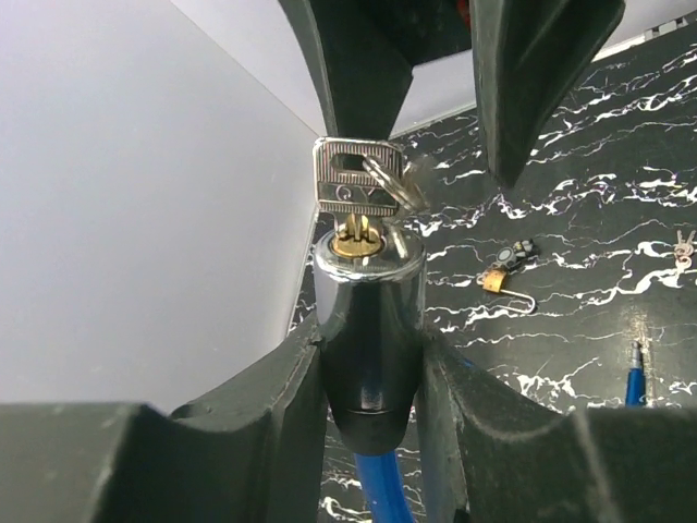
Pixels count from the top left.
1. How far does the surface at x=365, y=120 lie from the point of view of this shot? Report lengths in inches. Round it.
Approximately 8 inches.
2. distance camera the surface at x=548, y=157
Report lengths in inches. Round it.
Approximately 26 inches.
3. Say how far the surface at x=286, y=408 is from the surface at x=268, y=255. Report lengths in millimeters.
Approximately 854 millimeters.
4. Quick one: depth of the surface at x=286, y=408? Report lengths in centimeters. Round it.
Approximately 8 centimeters.
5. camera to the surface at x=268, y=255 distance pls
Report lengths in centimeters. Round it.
Approximately 92 centimeters.
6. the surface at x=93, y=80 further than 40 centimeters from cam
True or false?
True.
